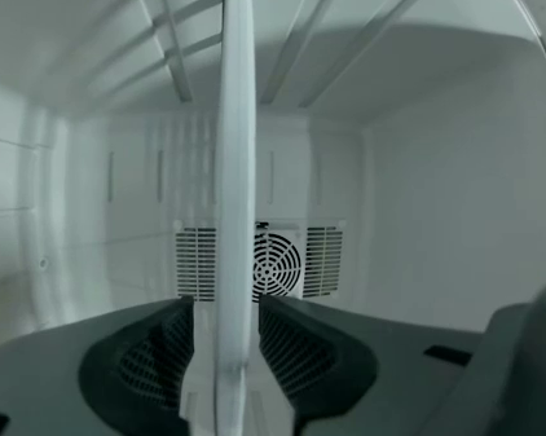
Which one's further back, pixel (101, 69) or pixel (349, 126)?
Pixel (349, 126), it's more distant.
Which one's further back, pixel (352, 145) or pixel (302, 36)?
Pixel (352, 145), it's more distant.
Which one's further back, pixel (290, 189) or pixel (128, 316)?
Pixel (290, 189), it's more distant.
